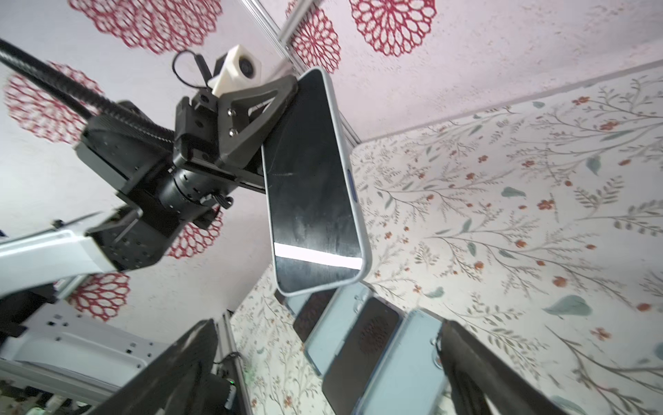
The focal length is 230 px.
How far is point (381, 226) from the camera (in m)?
0.492
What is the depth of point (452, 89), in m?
0.562
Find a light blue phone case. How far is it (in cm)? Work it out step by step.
Location: (408, 382)
Opposite edges: (383, 357), (444, 388)
Span in pixels = √((444 - 383)² + (388 - 357)²) = 68 px
Physical span ≈ 7.9 cm
Distance = focal length × physical span / span in pixels = 230 × 7.9 / 68 = 26.7 cm
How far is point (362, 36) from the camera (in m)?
0.605
